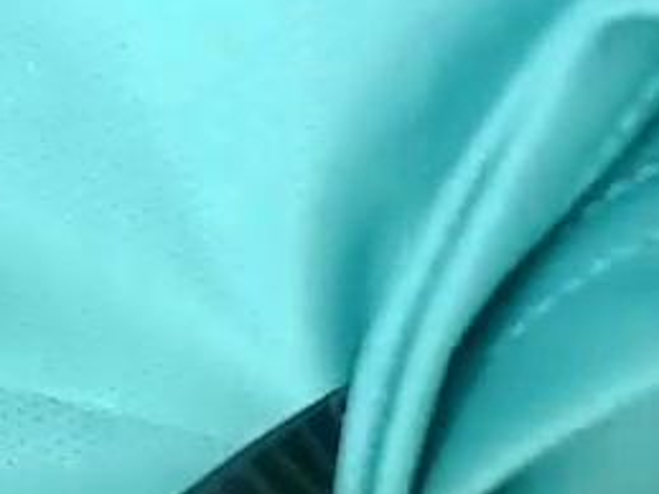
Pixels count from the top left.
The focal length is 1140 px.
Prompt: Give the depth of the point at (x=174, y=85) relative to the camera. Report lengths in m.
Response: 0.13 meters.

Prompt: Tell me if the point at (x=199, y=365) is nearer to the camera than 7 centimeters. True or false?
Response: False.

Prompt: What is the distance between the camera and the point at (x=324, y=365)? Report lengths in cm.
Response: 13 centimeters.

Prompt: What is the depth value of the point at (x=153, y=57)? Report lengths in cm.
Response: 13 centimeters.

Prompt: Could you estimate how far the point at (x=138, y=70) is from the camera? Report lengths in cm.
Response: 13 centimeters.

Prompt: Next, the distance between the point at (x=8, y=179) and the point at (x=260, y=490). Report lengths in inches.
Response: 2 inches.

